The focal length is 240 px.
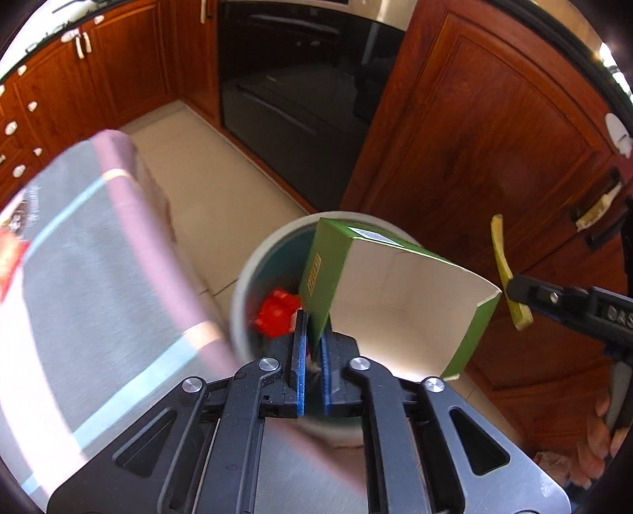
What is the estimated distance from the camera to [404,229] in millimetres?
472

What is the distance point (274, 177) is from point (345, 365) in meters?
0.723

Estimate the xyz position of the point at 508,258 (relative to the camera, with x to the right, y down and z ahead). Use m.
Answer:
(0.330, 0.003, 0.306)

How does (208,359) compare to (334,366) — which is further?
(208,359)

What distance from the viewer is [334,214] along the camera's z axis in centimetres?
26.7

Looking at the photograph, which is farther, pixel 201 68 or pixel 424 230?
pixel 201 68

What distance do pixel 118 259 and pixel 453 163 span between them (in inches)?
16.83

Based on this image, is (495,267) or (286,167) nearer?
(495,267)

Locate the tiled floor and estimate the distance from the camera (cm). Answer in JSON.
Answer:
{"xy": [205, 189], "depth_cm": 78.9}

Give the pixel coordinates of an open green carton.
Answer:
[332,256]

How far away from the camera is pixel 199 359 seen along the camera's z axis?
132 millimetres

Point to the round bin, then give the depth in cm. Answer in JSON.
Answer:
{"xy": [241, 284], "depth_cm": 21.3}

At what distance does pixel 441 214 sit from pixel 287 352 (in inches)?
15.53

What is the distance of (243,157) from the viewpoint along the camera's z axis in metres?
0.884

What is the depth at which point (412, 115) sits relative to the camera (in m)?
0.307

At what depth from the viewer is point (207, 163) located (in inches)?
33.44

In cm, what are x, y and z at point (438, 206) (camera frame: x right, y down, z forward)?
(22.3, -8.7, 37.5)

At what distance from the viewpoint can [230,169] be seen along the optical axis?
84.6 centimetres

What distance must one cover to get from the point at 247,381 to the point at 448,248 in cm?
44.4

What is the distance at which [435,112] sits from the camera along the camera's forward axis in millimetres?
276
